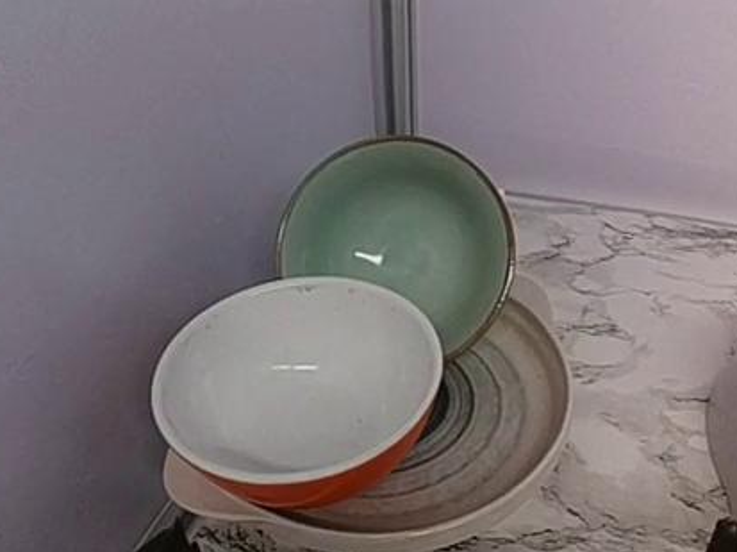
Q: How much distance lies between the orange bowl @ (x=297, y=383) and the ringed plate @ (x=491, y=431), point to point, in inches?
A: ~4 in.
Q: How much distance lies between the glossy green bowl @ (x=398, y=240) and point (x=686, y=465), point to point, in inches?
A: ~7 in.
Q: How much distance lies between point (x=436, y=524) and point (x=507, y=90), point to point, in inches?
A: ~15 in.
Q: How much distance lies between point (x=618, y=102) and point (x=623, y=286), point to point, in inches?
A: ~7 in.
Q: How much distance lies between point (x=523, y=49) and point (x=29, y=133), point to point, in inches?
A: ~15 in.
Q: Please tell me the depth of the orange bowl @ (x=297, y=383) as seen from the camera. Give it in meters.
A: ~0.27 m.
